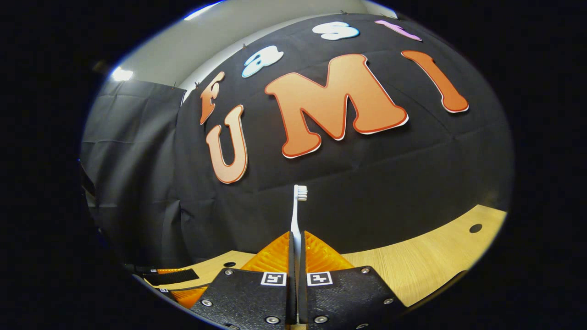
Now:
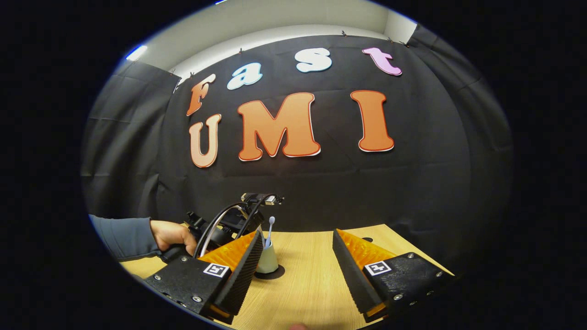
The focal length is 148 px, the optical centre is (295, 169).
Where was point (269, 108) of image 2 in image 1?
[311, 77]
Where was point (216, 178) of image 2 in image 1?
[252, 193]
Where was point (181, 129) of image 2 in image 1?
[197, 141]
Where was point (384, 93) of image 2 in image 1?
[427, 54]
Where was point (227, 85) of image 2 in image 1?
[242, 74]
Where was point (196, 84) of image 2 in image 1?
[204, 88]
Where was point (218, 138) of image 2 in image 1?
[244, 136]
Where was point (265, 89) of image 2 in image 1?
[295, 62]
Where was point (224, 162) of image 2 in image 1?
[259, 167]
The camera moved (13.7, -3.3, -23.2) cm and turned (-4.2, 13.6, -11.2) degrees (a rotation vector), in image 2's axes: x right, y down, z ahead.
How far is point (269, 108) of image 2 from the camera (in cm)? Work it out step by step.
Match in image 1: (311, 77)
Lens distortion: too large to triangulate
Depth by eye: about 58.5 cm
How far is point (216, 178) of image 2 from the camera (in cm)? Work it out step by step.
Match in image 1: (252, 193)
Lens distortion: too large to triangulate
Depth by eye: about 67.4 cm
